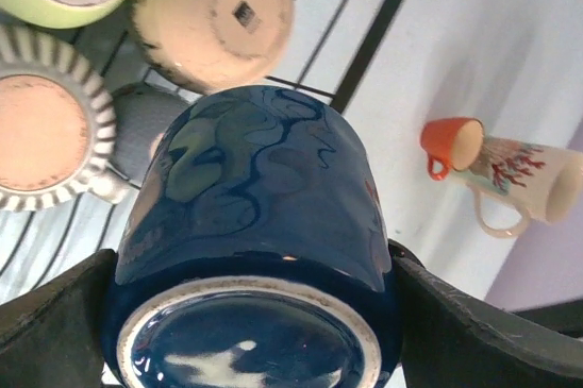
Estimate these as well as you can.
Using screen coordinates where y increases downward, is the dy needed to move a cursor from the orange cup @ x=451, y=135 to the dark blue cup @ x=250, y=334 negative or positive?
Positive.

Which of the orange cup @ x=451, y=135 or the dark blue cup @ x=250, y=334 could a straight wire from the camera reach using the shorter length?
The dark blue cup.

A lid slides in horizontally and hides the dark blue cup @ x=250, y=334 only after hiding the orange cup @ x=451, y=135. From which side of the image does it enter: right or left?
Right.

